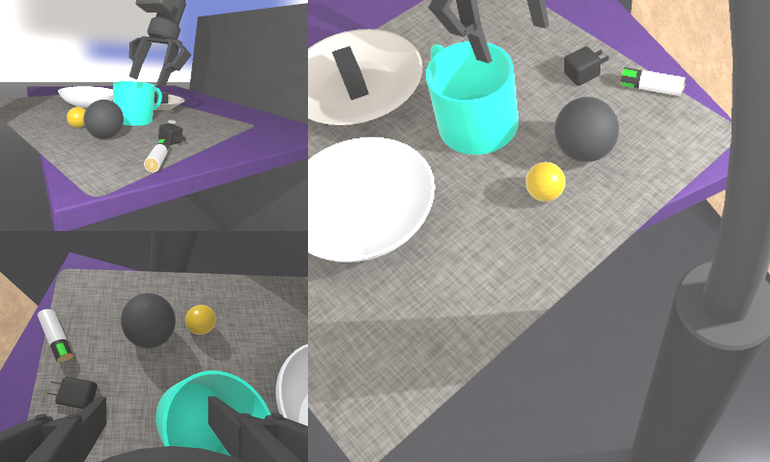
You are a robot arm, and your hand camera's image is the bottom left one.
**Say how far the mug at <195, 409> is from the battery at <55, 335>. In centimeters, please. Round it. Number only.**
20

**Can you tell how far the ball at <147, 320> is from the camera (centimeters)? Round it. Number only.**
17

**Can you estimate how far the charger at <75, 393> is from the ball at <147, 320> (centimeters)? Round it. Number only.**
11

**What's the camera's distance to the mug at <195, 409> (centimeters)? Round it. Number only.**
21

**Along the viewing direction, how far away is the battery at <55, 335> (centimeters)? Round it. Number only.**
21

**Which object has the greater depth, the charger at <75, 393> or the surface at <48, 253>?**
surface at <48, 253>

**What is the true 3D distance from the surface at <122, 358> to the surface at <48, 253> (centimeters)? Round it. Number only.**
114

